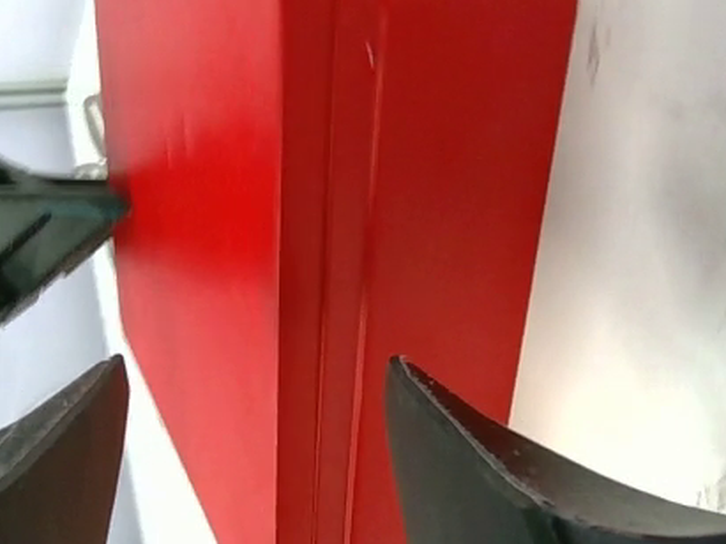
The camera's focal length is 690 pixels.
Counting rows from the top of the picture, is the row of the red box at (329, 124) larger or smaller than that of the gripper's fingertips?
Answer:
Smaller.
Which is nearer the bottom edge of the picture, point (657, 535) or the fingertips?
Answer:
Point (657, 535).
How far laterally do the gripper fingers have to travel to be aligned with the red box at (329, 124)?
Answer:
1.7 cm to the right.
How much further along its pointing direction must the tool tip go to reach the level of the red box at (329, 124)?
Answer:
4.2 cm.
